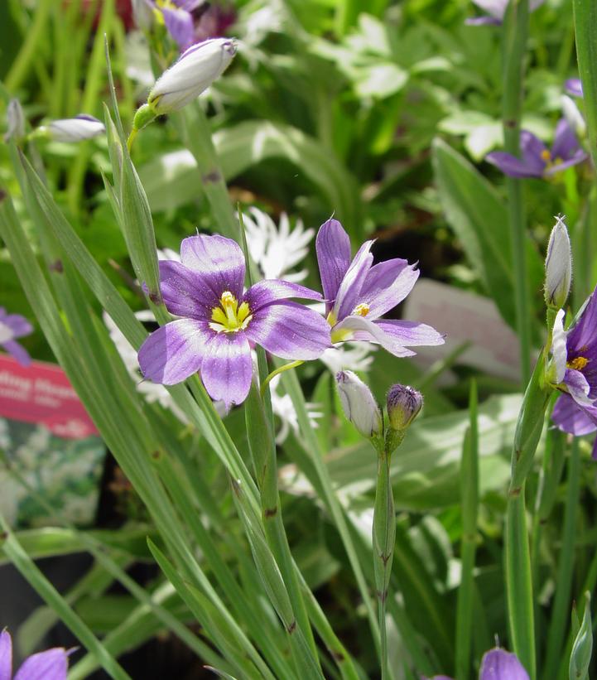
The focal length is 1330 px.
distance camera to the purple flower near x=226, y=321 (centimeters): 19.1
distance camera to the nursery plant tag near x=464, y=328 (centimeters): 40.0
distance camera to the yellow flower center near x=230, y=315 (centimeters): 19.1
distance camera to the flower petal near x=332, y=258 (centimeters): 19.0
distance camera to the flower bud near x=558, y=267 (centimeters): 18.3
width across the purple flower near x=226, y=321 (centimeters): 2.4
